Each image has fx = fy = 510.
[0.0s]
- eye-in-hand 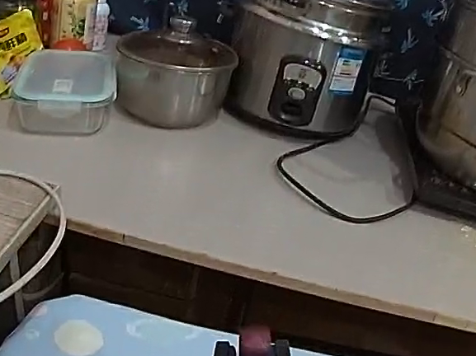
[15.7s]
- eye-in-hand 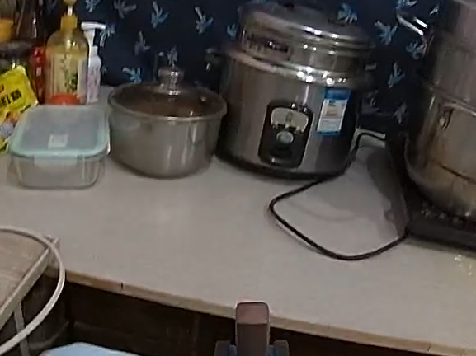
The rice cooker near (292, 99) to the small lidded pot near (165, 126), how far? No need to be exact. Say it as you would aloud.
twenty centimetres
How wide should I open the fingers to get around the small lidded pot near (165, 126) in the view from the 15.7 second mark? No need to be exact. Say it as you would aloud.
seventeen centimetres
